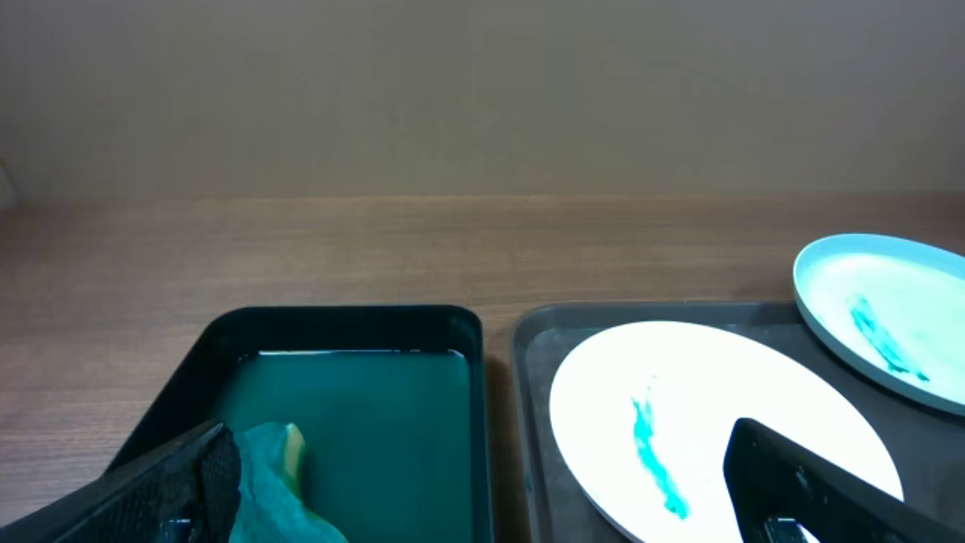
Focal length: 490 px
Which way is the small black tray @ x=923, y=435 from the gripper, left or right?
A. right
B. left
A. right
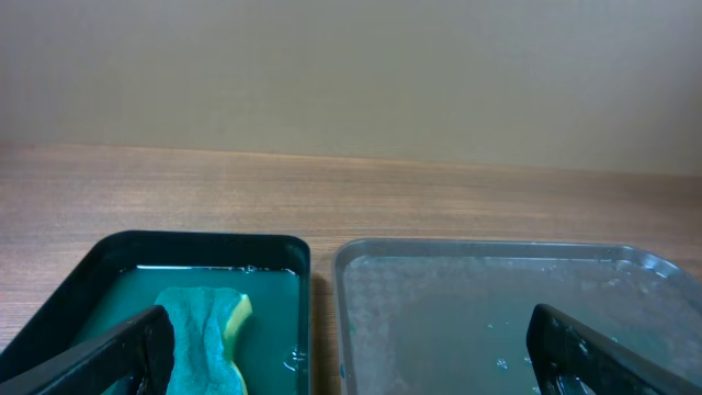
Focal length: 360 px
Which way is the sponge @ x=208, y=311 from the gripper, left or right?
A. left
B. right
A. left
